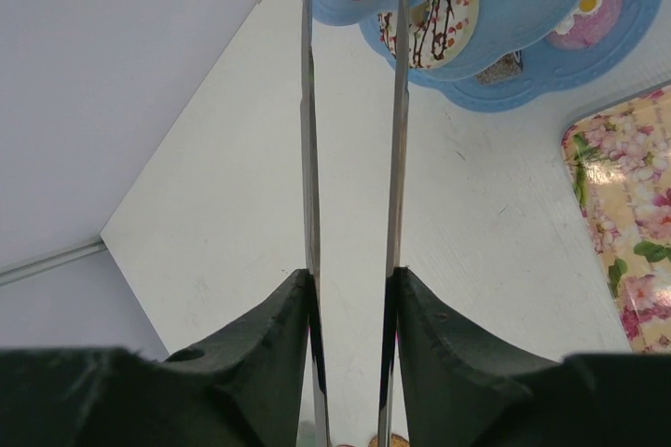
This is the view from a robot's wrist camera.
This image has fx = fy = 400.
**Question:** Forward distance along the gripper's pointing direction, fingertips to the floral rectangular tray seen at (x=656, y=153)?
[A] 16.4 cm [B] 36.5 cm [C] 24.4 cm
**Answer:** [A] 16.4 cm

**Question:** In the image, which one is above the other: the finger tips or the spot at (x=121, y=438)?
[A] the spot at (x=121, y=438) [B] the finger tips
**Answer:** [B] the finger tips

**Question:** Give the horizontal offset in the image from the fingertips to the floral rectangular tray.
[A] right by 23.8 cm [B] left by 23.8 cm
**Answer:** [A] right by 23.8 cm

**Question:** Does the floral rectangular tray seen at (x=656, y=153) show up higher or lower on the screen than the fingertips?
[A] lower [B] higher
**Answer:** [B] higher

